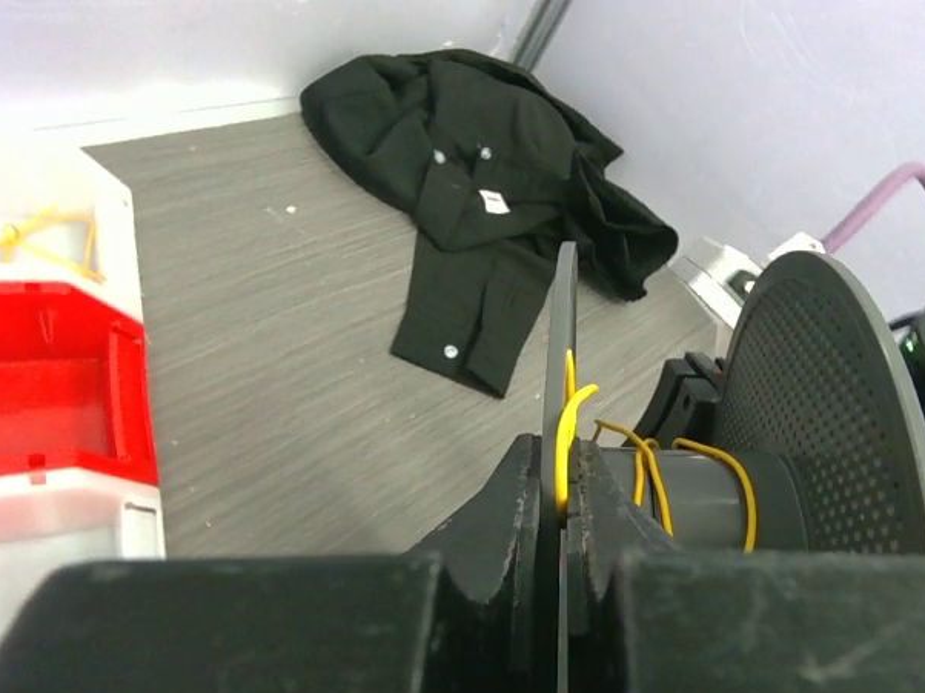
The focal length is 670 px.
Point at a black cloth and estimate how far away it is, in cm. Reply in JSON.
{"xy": [438, 123], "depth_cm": 68.7}
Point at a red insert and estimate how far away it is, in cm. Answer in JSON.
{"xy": [26, 354], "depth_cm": 42.9}
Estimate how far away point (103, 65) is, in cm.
52.7
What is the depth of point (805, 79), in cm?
68.5
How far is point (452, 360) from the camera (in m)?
0.601
